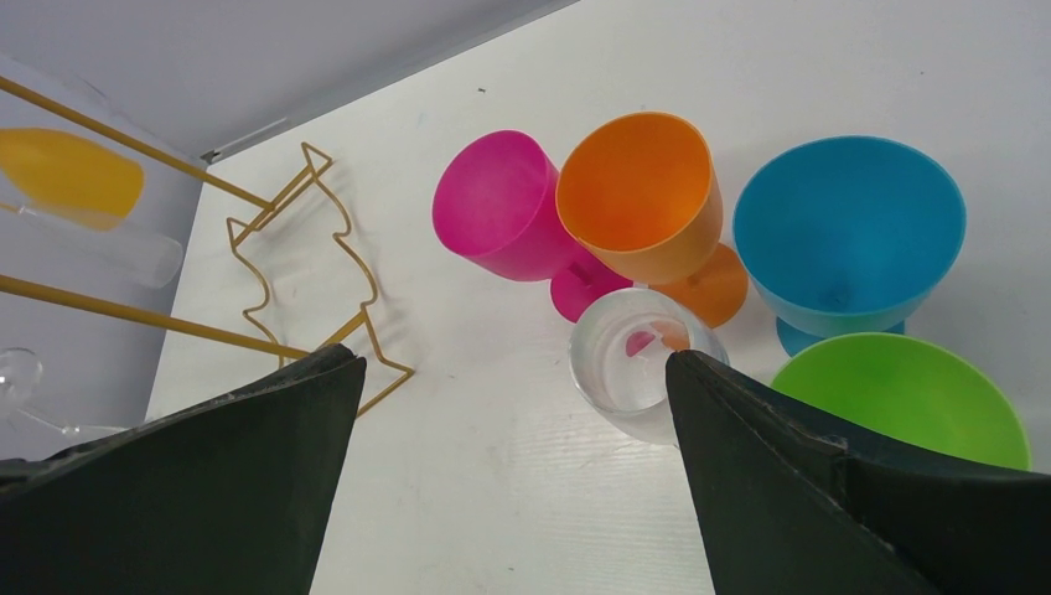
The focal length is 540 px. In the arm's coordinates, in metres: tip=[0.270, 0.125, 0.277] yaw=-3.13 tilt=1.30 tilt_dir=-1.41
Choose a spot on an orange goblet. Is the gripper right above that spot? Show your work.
Orange goblet: pixel (636, 198)
Where the gripper would land: (626, 413)
Offset right in the image ~ -0.005 m
Offset up in the image ~ 0.144 m
Image right, in the arm's axes = (cos(yaw), sin(yaw)) = (cos(-3.13), sin(-3.13)) = (-1.000, -0.012)
Image up, in the arm's axes = (-sin(yaw), cos(yaw)) = (0.012, -1.000)
Move = offset right * image right + offset up * image up = -0.005 * (-1.000, -0.012) + 0.144 * (0.012, -1.000) = (0.007, -0.144) m
Goal = tip + move = (0.270, 0.125) + (0.007, -0.144) = (0.277, -0.019) m
Length of the move = sqrt(0.007**2 + (-0.144)**2) = 0.144 m
Lined up (within 0.02 m)? 0.144 >= 0.02, so no
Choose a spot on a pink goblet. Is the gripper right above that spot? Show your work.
Pink goblet: pixel (497, 226)
Where the gripper would land: (626, 413)
Offset right in the image ~ -0.105 m
Offset up in the image ~ 0.150 m
Image right, in the arm's axes = (cos(yaw), sin(yaw)) = (cos(-3.13), sin(-3.13)) = (-1.000, -0.012)
Image up, in the arm's axes = (-sin(yaw), cos(yaw)) = (0.012, -1.000)
Move = offset right * image right + offset up * image up = -0.105 * (-1.000, -0.012) + 0.150 * (0.012, -1.000) = (0.107, -0.149) m
Goal = tip + move = (0.270, 0.125) + (0.107, -0.149) = (0.377, -0.024) m
Length of the move = sqrt(0.107**2 + (-0.149)**2) = 0.183 m
Lined up (within 0.02 m)? 0.183 >= 0.02, so no
